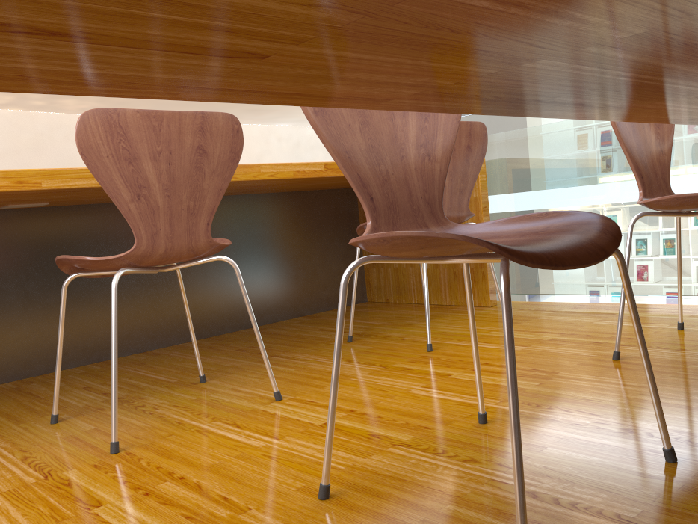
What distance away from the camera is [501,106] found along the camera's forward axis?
90cm

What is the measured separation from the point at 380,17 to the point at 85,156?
1.05 m

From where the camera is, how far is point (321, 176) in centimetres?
210

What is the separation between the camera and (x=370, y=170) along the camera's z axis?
1.05m

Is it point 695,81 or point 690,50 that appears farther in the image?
point 695,81

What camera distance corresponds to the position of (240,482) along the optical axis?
1.12 meters

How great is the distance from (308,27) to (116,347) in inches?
42.5

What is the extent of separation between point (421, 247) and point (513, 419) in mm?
244

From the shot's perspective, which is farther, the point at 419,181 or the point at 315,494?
the point at 419,181

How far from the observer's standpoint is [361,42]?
0.49 m

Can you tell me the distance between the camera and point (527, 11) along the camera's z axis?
45cm

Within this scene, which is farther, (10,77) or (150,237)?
(150,237)

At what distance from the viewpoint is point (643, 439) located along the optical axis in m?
1.13

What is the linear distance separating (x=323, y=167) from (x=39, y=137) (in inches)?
373

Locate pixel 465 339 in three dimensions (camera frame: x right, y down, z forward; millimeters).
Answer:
(372, 247, 2103)

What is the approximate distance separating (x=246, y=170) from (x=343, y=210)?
4.10ft

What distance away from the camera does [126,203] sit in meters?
1.39

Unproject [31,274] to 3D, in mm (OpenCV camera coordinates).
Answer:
(-1051, 42, 2205)

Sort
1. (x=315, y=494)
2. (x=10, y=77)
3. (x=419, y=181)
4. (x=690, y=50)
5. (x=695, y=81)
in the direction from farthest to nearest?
(x=419, y=181), (x=315, y=494), (x=695, y=81), (x=690, y=50), (x=10, y=77)

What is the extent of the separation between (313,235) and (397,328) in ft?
2.51

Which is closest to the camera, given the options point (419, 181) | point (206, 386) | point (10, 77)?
point (10, 77)

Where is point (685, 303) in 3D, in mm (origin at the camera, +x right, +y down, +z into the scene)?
(3523, 438, 6889)

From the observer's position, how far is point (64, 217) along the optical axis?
7.48 ft
